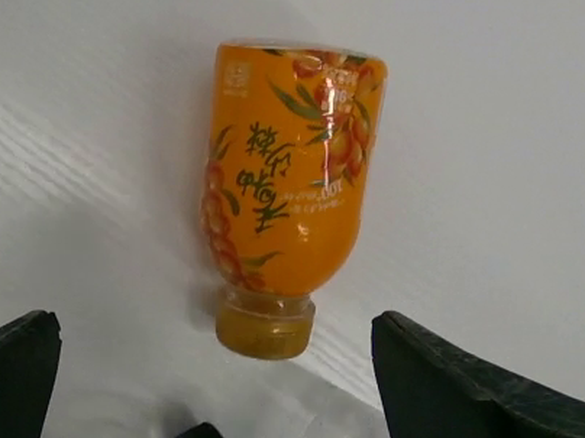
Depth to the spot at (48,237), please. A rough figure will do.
Approximately 0.22 meters
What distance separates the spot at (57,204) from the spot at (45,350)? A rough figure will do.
Approximately 0.10 meters
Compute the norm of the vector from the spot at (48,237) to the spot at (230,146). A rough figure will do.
Approximately 0.09 meters
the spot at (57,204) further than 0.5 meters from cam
No
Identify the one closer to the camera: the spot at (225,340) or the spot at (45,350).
The spot at (45,350)
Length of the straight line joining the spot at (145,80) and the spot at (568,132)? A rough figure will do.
Approximately 0.23 meters
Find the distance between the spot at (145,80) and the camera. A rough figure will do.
Approximately 0.24 meters
